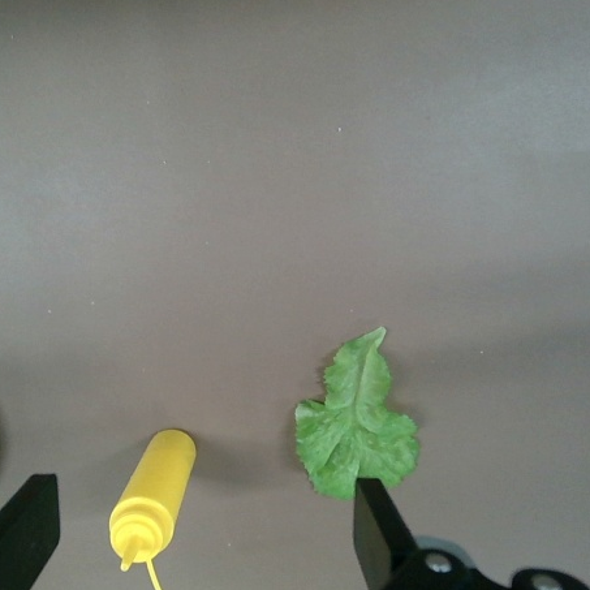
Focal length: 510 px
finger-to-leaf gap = 34.0 centimeters.
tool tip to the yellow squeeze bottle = 21.8 centimeters.
